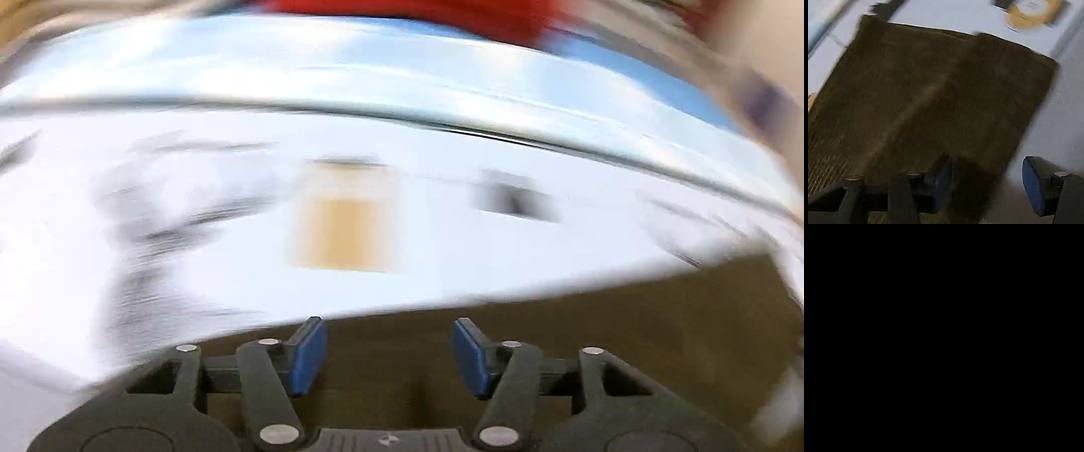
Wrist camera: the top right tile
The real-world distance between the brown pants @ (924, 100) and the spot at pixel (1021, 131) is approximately 8cm.
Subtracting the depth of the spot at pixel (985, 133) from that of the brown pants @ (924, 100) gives 3cm.
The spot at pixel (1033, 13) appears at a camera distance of 21cm.
